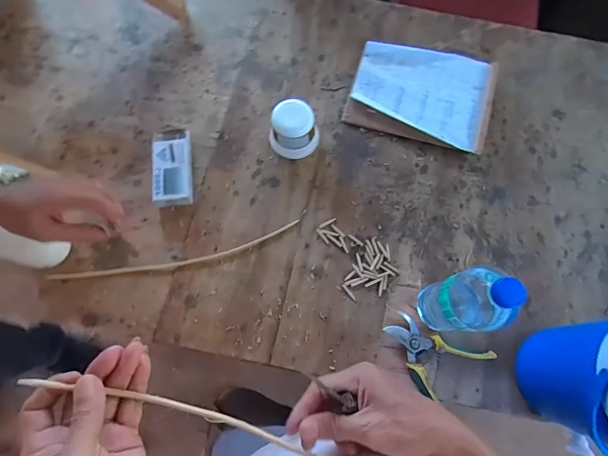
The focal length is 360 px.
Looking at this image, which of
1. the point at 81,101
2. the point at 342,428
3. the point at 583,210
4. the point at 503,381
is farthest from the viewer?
the point at 81,101

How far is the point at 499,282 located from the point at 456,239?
0.992 feet

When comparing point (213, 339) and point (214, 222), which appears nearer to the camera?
point (213, 339)

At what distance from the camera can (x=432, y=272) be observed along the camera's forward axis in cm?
64.6

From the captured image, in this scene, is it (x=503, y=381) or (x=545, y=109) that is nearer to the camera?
(x=503, y=381)

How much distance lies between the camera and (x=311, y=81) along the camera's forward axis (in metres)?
0.76

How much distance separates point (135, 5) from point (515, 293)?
923 millimetres

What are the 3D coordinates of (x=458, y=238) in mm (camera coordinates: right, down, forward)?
(288, 20, 664)

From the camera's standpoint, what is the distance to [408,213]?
0.68 m

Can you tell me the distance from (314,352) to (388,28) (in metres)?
0.70

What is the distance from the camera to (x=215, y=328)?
0.62 m

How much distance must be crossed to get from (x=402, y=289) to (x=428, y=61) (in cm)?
49.2

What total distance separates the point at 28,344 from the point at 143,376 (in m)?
1.12

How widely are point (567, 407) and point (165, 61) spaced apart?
105.5 centimetres

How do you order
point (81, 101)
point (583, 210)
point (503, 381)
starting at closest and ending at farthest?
point (503, 381) → point (583, 210) → point (81, 101)

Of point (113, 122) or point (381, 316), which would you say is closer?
point (381, 316)

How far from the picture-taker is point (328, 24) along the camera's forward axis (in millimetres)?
801

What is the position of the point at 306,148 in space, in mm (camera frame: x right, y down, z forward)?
(5, -154, 706)

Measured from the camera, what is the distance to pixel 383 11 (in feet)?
2.71

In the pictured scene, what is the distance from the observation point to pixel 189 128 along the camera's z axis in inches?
29.19

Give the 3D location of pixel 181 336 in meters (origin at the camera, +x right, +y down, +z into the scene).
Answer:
(-0.204, 0.181, 0.623)

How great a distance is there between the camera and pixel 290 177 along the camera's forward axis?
0.71 metres

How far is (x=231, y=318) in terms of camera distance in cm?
62.6
